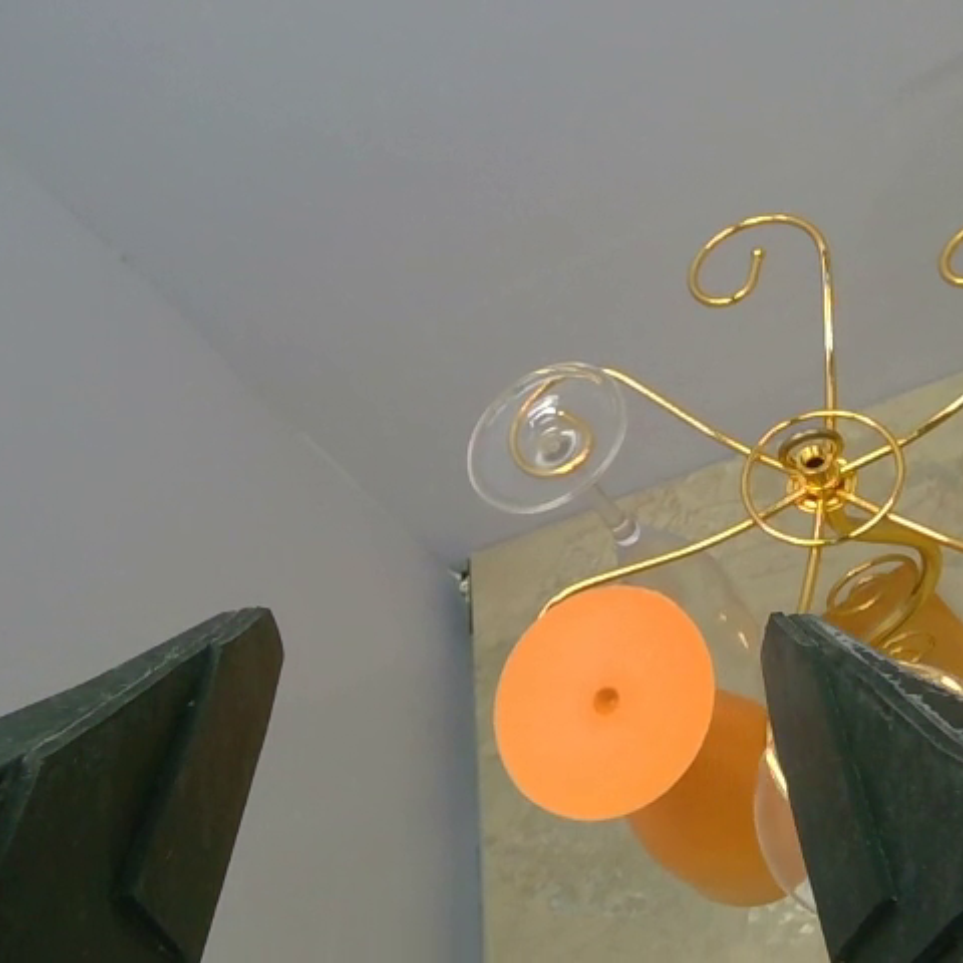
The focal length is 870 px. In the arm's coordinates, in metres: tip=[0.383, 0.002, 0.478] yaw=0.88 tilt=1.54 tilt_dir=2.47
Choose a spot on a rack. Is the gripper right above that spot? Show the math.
Rack: pixel (817, 466)
Going straight down, the gripper lands: below the image
Error right in the image ≈ 0.045 m
Error up in the image ≈ 0.125 m
Image right, in the arm's axes = (cos(yaw), sin(yaw)) = (cos(0.88), sin(0.88)) = (0.637, 0.771)
Image up, in the arm's axes = (-sin(yaw), cos(yaw)) = (-0.771, 0.637)
Move = error right * image right + error up * image up = 0.045 * (0.637, 0.771) + 0.125 * (-0.771, 0.637) = (-0.068, 0.114) m
Target = tip + move = (0.383, 0.002) + (-0.068, 0.114) = (0.315, 0.116) m
Distance to move = sqrt((-0.068)^2 + 0.114^2) = 0.133 m
Lined up (within 0.02 m)? 0.133 >= 0.02, so no
